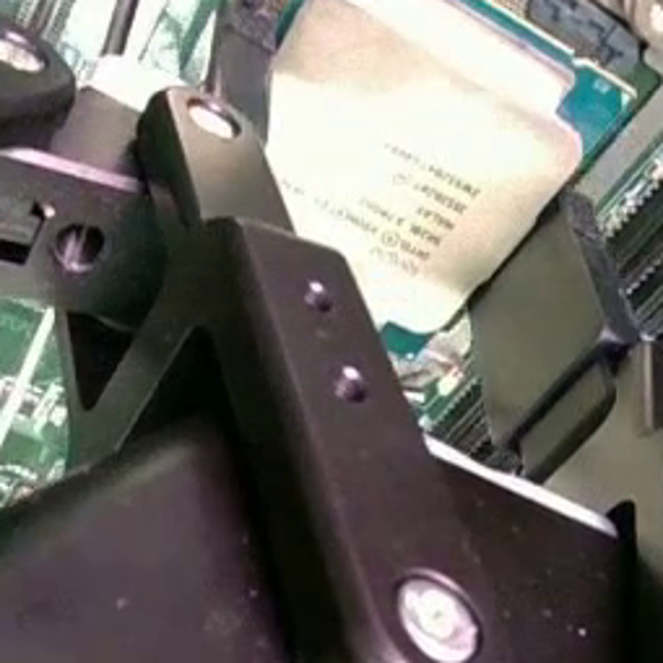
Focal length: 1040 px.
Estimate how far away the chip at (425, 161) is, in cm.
13.6
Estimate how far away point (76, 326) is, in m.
0.106
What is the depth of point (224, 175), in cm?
9.4
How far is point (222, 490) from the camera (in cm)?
7.0
